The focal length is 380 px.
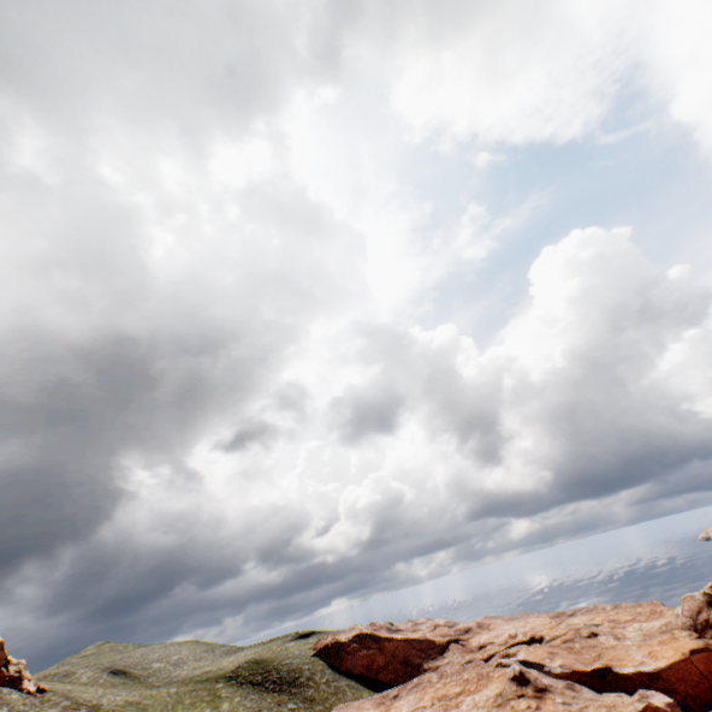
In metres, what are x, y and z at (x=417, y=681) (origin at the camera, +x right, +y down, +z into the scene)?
(9.46, 49.88, 56.78)

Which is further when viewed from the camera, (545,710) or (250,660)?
(250,660)

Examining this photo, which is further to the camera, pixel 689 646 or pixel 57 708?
pixel 57 708

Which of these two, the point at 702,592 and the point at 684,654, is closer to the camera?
the point at 684,654

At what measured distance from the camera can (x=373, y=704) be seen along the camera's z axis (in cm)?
5344

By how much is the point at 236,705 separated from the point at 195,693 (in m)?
9.54

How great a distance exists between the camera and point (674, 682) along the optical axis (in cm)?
4616

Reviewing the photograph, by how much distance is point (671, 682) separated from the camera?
151 feet

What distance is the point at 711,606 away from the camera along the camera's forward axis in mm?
60595

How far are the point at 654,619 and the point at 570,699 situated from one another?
4366 centimetres

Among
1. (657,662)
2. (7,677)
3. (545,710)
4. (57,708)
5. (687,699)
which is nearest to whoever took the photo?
(545,710)

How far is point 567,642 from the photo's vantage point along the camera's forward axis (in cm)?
6042

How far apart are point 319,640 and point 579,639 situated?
48.5 meters

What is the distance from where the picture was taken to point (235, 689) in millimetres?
61320

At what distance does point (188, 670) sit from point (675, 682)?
8472cm

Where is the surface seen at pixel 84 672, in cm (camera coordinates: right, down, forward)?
(-5555, 6562, 7721)

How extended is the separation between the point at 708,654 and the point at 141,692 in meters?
87.4

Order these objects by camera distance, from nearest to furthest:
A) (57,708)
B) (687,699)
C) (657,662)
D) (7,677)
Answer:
(687,699) < (657,662) < (57,708) < (7,677)

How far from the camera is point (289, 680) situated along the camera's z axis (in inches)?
2448

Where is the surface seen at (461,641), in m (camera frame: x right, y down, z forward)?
(21.06, 57.56, 74.73)

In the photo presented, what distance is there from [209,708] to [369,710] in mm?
24320

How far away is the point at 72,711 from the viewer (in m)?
53.5

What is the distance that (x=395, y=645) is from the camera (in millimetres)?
70355
